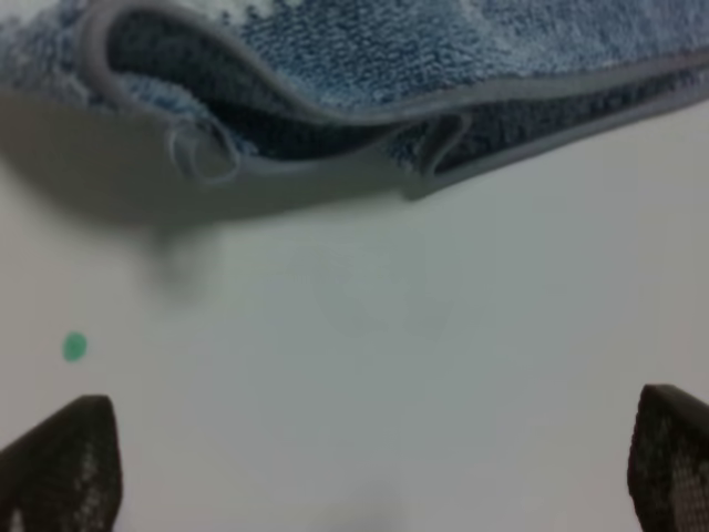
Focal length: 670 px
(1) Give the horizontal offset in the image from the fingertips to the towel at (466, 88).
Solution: Right 2.9 centimeters
